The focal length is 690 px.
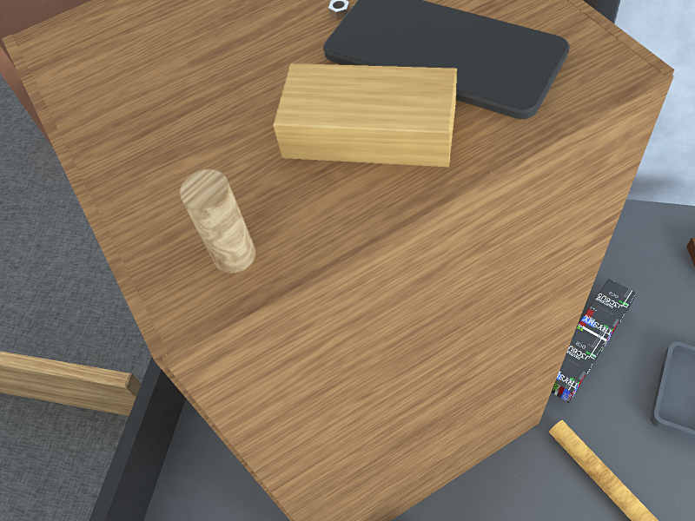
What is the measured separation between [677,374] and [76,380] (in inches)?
52.96

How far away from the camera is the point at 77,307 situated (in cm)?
209.2

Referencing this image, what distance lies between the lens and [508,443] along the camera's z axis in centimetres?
94.5

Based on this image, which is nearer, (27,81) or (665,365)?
(27,81)

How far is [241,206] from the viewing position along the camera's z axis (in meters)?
0.399

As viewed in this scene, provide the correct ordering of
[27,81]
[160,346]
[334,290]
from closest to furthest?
1. [160,346]
2. [334,290]
3. [27,81]

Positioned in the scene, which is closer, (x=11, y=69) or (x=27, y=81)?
(x=27, y=81)

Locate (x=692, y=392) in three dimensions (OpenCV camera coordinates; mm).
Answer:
(475, 182, 952)

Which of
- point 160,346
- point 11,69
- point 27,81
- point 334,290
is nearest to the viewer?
point 160,346

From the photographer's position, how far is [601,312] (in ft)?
3.250

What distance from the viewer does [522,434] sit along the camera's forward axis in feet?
3.115

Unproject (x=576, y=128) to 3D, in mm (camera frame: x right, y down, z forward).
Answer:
(133, -77, 403)

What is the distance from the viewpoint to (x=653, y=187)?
4.116 feet

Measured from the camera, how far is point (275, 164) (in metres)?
0.413

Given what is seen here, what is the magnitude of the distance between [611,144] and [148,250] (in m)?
0.291

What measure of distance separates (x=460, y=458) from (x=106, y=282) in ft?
5.117

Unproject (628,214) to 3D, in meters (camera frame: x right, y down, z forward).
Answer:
(0.455, -0.075, 1.118)

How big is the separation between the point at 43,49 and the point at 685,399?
0.887 meters

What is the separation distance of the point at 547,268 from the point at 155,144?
307mm

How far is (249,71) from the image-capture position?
458 mm

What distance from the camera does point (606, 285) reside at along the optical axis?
39.85 inches

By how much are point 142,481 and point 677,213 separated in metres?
0.904
